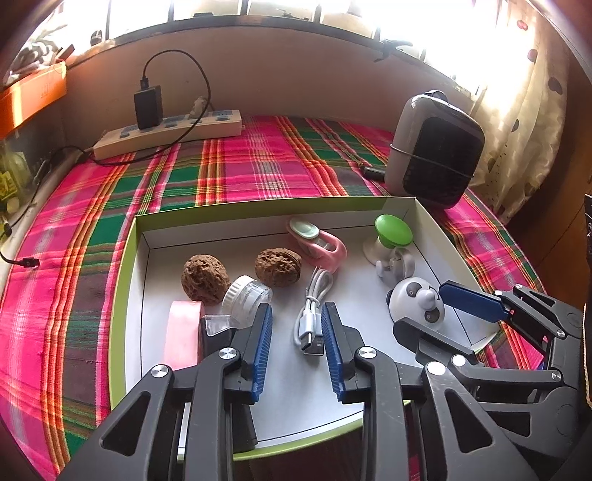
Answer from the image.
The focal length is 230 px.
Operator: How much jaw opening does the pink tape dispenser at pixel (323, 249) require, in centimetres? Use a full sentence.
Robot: Measured across, the pink tape dispenser at pixel (323, 249) comes to 2.5 centimetres.
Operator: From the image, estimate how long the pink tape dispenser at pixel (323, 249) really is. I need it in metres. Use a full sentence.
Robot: At its longest, the pink tape dispenser at pixel (323, 249) measures roughly 0.044 metres.
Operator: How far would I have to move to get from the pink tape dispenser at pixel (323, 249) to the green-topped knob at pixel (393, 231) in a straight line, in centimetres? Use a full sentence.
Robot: The distance of the pink tape dispenser at pixel (323, 249) from the green-topped knob at pixel (393, 231) is about 5.9 centimetres.
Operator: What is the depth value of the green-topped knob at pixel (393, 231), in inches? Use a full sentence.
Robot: From where the picture was taken, the green-topped knob at pixel (393, 231) is about 6.5 inches away.
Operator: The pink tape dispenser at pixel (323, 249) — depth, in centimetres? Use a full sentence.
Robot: The camera is separated from the pink tape dispenser at pixel (323, 249) by 15.4 centimetres.
